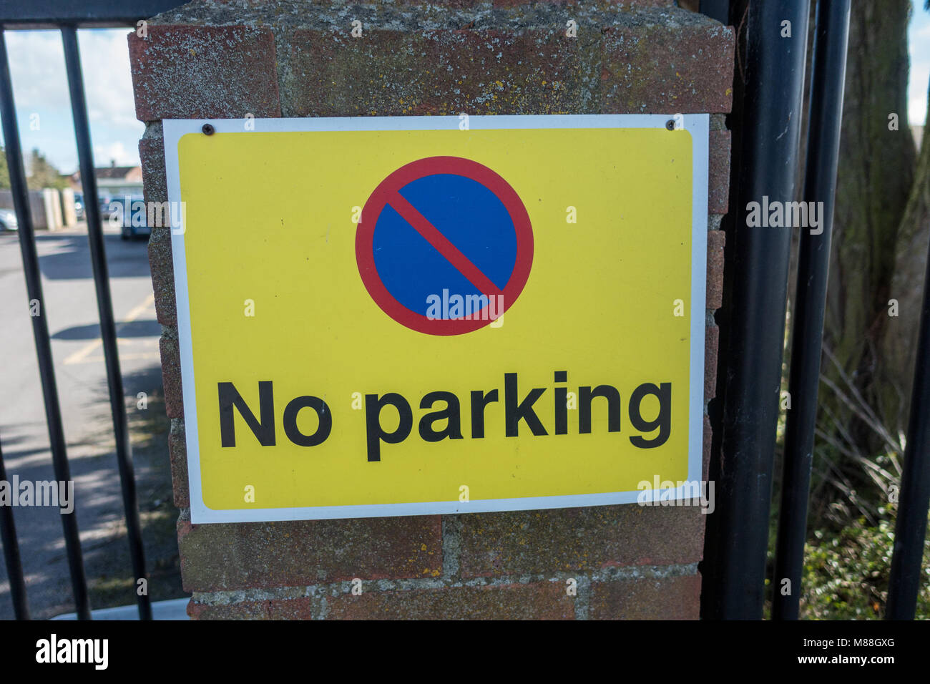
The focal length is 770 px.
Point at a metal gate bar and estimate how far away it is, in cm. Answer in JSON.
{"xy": [108, 315], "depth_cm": 66.7}
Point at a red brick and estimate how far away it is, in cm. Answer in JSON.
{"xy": [438, 71], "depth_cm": 54.1}
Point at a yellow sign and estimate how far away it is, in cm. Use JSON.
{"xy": [439, 312], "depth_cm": 56.1}
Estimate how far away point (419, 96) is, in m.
0.54
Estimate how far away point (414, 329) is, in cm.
56.3
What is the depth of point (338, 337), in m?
0.56
